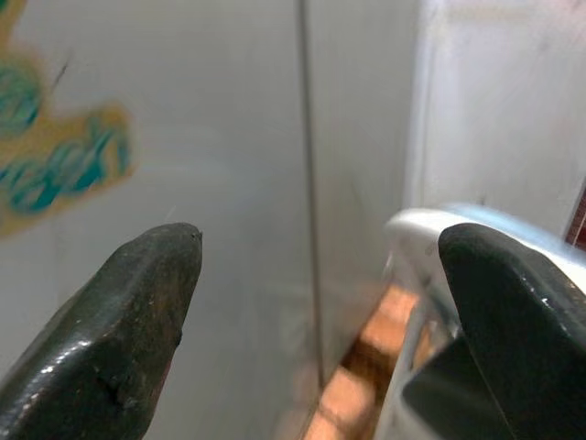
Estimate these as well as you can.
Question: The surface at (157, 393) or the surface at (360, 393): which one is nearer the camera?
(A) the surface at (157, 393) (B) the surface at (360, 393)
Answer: (A)

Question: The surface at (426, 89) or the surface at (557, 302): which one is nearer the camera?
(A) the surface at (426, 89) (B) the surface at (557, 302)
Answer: (B)

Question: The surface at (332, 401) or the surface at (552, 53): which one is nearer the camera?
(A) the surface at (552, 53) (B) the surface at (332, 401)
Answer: (A)

